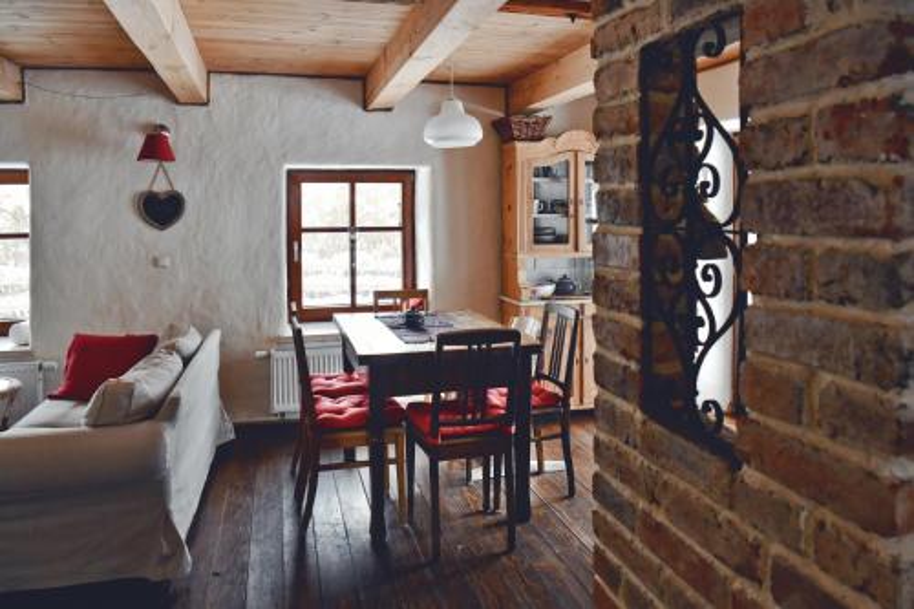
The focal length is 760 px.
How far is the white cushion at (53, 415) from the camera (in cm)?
398.0
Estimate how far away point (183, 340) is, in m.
4.29
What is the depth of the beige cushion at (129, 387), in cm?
294.7
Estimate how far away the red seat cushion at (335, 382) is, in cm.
413.3
